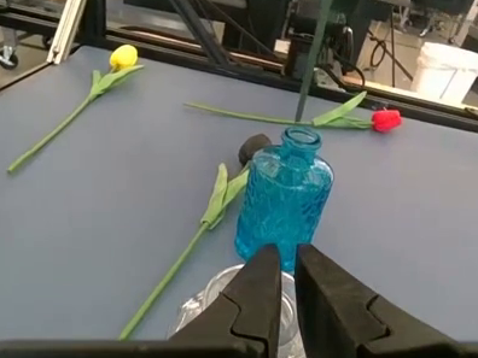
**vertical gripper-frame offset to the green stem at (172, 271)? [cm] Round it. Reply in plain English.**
Estimate: 10 centimeters down.

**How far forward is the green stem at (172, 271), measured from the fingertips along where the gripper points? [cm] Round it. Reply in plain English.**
Something like 16 centimeters.

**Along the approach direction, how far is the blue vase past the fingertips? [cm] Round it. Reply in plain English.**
The blue vase is 18 centimeters ahead.

